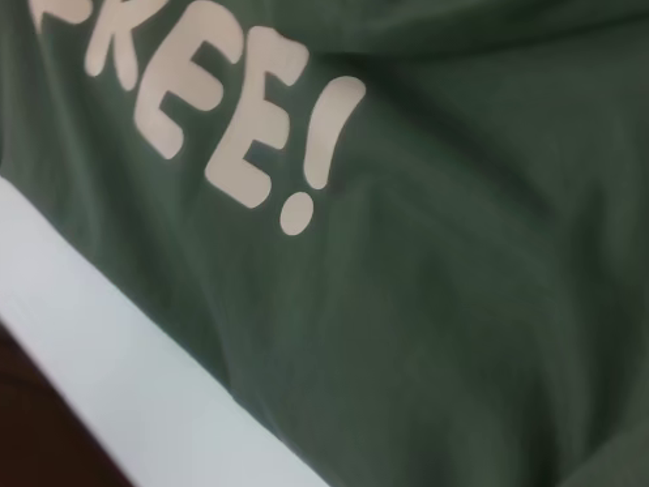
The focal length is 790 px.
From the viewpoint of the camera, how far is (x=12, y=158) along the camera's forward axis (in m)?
0.34

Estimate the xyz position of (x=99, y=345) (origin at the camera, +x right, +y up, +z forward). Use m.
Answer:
(-0.088, -0.040, 0.308)

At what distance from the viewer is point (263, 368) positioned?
248 millimetres

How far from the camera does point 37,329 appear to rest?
1.086 ft

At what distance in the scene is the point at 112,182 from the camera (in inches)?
11.59

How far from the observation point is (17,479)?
25.98 inches

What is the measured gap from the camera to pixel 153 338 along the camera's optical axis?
0.956 feet

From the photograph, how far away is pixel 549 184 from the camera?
20.2 centimetres

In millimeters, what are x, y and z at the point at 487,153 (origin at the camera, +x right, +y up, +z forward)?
(43, 24, 211)

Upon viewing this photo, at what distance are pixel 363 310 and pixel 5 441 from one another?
0.55 metres

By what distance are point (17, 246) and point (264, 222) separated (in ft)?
0.48

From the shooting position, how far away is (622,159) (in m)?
0.19

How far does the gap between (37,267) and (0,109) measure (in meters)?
0.07

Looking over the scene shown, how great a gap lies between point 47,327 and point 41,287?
17 mm

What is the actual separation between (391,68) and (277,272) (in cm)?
7.1

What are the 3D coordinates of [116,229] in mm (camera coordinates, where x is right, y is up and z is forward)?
(-77, 5, 292)

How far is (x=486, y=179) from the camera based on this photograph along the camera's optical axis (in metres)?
0.21
